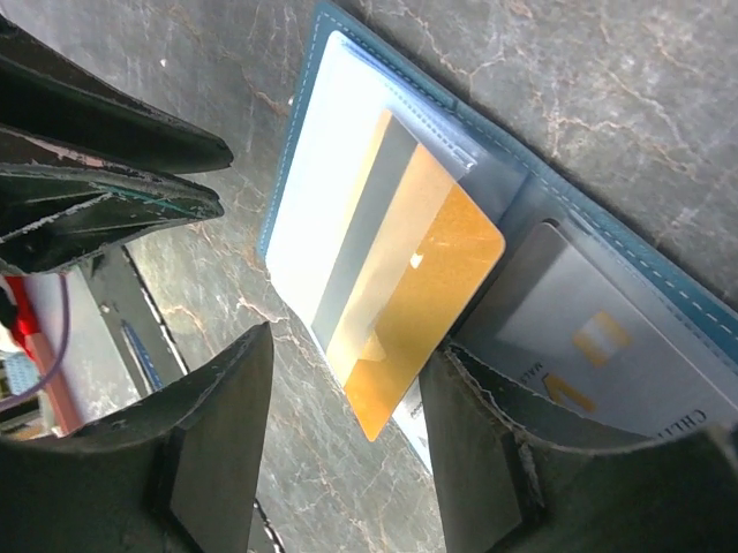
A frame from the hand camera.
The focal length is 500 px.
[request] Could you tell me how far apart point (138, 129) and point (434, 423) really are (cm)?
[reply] 14 centimeters
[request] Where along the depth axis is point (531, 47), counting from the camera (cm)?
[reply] 11 centimeters
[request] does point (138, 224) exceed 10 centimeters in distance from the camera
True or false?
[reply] true
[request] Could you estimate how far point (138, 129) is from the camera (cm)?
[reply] 17 centimeters
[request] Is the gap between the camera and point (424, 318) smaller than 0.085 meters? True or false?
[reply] false
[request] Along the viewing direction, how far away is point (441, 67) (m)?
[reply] 0.13 meters
